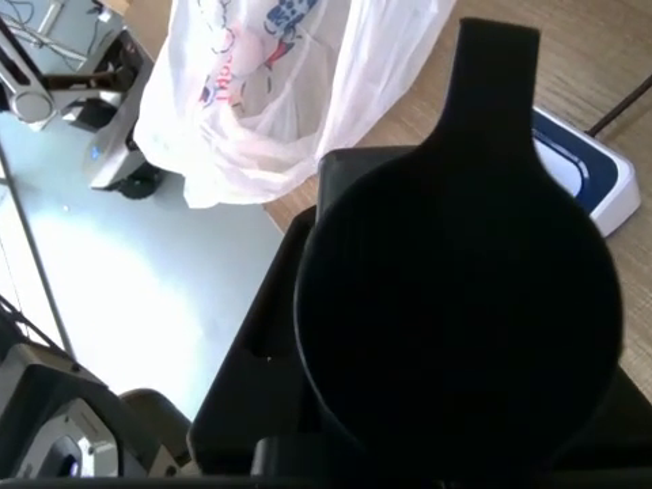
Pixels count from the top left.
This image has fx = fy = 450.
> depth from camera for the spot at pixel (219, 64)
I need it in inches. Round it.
17
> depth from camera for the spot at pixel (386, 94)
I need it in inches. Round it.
14
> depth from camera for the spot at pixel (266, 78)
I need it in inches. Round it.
18
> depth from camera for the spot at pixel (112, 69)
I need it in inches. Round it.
66
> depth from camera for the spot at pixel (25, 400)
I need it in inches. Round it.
21
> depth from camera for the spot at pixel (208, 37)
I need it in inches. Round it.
17
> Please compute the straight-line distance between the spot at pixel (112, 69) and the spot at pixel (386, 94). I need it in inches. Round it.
65
